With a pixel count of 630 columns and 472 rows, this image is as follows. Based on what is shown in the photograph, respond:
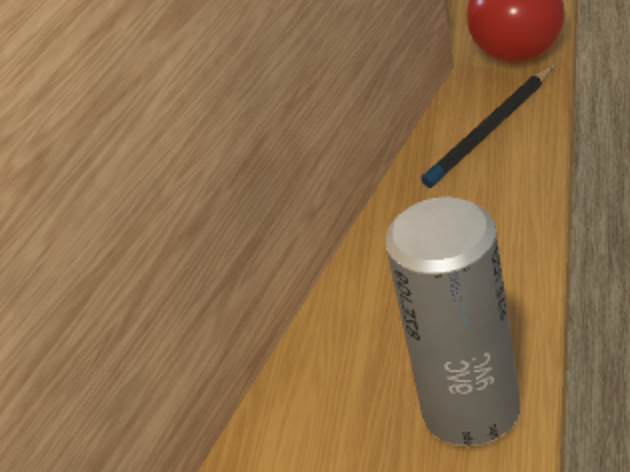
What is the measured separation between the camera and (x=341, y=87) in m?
0.826

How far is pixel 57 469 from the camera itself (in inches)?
24.77

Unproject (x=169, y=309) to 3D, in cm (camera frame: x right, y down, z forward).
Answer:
(-7.4, 3.7, 69.3)

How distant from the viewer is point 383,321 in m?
0.805

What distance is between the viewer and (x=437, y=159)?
908 millimetres

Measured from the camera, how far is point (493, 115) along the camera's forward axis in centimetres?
91.6

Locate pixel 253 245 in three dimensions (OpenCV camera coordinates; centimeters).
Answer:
(-3.4, 0.5, 76.0)

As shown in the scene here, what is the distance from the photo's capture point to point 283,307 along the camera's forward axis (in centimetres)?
80.5

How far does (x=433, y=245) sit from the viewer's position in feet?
2.119

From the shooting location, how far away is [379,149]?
89.0 centimetres

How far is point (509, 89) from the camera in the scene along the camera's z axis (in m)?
0.950
